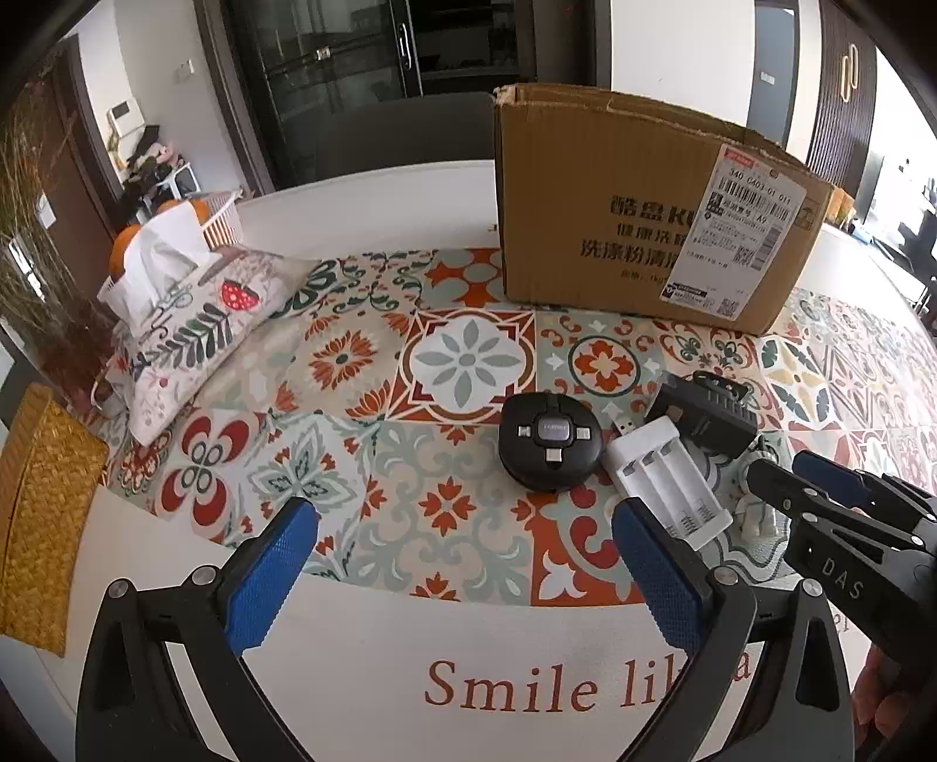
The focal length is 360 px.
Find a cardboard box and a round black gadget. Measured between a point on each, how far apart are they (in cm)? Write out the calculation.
Cardboard box: at (638, 198), depth ≈ 17.2 cm
Round black gadget: at (550, 448), depth ≈ 17.0 cm
Difference across the image ≈ 15.6 cm
Depth difference = 17.2 - 17.0 = 0.2 cm
Straight-line distance = √(difference across the image² + depth difference²) = √(15.6² + 0.2²) = 15.6 cm
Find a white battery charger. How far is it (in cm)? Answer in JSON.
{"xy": [668, 483], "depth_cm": 16.9}
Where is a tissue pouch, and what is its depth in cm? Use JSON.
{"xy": [192, 329], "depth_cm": 22.9}
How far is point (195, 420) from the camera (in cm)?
23.8
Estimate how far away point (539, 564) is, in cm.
16.2
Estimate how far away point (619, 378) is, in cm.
22.1
